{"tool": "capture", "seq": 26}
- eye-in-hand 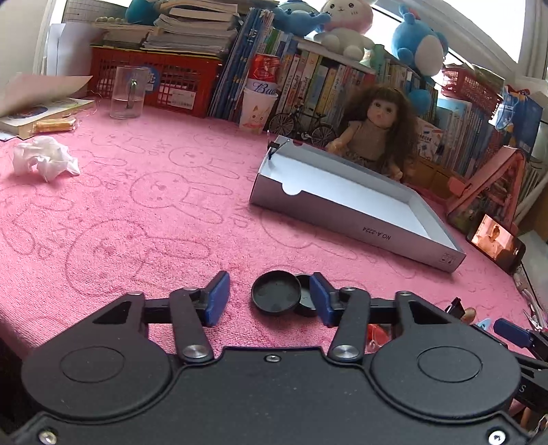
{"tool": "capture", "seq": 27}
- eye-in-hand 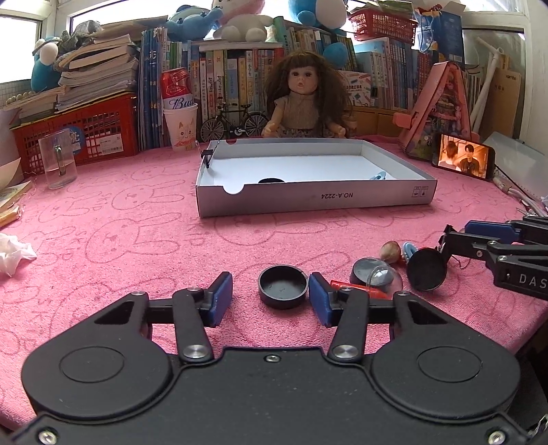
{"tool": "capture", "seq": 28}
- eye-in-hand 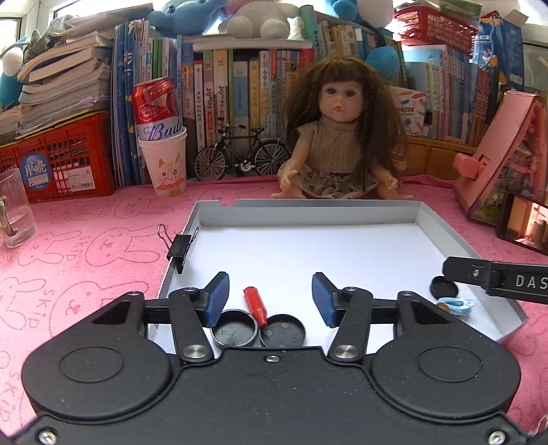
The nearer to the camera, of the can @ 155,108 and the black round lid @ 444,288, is the black round lid.
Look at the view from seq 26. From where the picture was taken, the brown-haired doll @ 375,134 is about 52.4 centimeters away.
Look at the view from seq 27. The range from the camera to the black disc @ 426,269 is 17.1 centimeters.
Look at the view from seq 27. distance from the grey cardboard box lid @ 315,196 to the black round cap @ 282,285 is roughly 13.0 centimeters
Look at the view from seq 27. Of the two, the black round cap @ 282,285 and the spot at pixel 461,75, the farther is the spot at pixel 461,75.
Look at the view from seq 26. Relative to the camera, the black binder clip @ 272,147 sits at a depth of 37.2 centimeters.
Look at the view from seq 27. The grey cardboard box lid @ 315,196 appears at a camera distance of 27.1 centimeters.
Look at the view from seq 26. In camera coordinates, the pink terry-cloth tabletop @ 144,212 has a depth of 21.1 centimeters.
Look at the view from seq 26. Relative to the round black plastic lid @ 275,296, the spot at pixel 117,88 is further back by 22.3 centimeters.
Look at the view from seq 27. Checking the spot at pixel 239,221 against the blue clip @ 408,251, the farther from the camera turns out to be the spot at pixel 239,221.
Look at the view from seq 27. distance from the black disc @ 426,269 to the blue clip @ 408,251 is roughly 2.3 centimeters
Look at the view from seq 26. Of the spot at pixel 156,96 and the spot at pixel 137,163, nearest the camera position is the spot at pixel 137,163.
